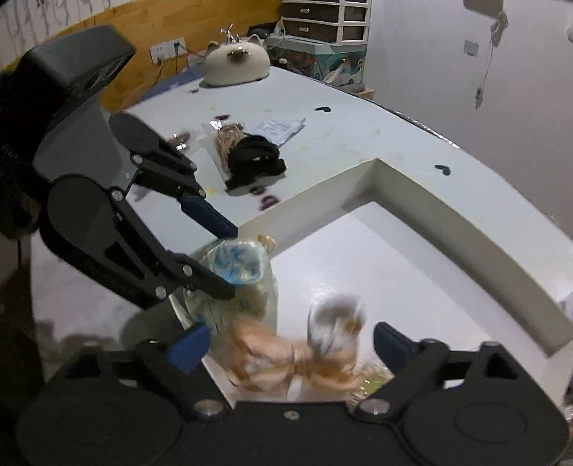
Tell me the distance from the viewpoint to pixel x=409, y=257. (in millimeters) 286 millimeters from the camera.
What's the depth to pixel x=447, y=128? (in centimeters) It's about 97.7 centimeters away.
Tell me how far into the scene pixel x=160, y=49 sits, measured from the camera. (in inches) The depth is 40.1 inches.
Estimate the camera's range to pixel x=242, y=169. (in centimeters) Estimated at 35.9 centimeters.
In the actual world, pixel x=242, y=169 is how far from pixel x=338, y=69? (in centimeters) They're about 99.6 centimeters apart.
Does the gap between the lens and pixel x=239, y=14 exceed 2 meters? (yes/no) No
